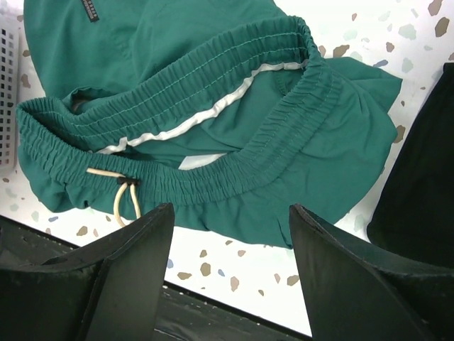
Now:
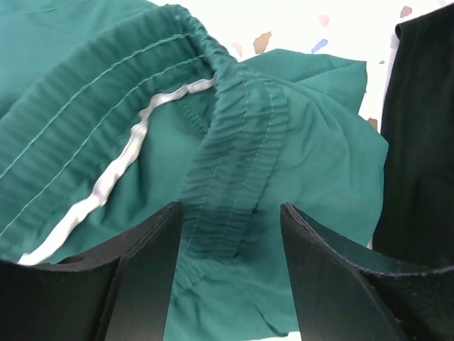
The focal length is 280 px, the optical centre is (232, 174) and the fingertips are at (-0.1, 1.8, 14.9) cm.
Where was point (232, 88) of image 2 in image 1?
[314, 66]
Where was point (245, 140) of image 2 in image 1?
[311, 100]
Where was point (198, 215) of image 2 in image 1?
[266, 142]
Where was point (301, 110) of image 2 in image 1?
[348, 96]
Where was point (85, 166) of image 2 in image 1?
[214, 91]
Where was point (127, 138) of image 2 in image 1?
[240, 83]
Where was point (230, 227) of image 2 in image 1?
[282, 157]
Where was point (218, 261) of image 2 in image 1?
[266, 176]
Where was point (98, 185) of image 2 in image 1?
[216, 105]
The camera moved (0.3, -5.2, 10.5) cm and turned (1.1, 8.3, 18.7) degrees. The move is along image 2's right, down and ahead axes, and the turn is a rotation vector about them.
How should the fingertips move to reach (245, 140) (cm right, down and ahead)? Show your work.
Same point in image 1: (311, 100)
Lens distortion: small
Corrected for the turn = (311, 100) rotated by (-1.1, -8.3, -18.7) degrees = (243, 93)
Shift in y = 93 - 140 = -47 px
Pixels from centre = 93 - 174 = -81 px
Depth = (focal length * move down - pixels from centre * move ahead) / shift = (280 * (-5.2) - (-81) * 10.5) / (-47) = (-1456 - (-850.5)) / (-47) = -605.5 / (-47) = 12.9 cm
Right of the camera = (x - centre x) * depth / focal length = (245 - 232) * 12.9 / 280 = 0.6 cm
Down from the camera = (y - centre y) * depth / focal length = (140 - 174) * 12.9 / 280 = -1.6 cm
Offset = (right, down, depth) - fingertips = (0.6, -1.6, 12.9) - (-0.1, 1.8, 14.9) = (0.7, -3.4, -2.0) cm
Between the fingers? no
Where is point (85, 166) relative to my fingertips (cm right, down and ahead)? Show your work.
Same point in image 1: (214, 91)
Lens distortion: small
Corrected for the turn = (214, 91) rotated by (-1.1, -8.3, -18.7) degrees = (148, 112)
Shift in x = 148 - 85 = 63 px
Pixels from centre = 148 - 232 = -84 px
Depth = (focal length * move right - pixels from centre * move ahead) / shift = (280 * 0.3 - (-84) * 10.5) / 63 = (84 - (-882)) / 63 = 966 / 63 = 15.3 cm
Right of the camera = (x - centre x) * depth / focal length = (85 - 232) * 15.3 / 280 = -8.0 cm
Down from the camera = (y - centre y) * depth / focal length = (166 - 174) * 15.3 / 280 = -0.4 cm
Offset = (right, down, depth) - fingertips = (-8.0, -0.4, 15.3) - (-0.1, 1.8, 14.9) = (-7.9, -2.2, 0.4) cm
Between the fingers? no
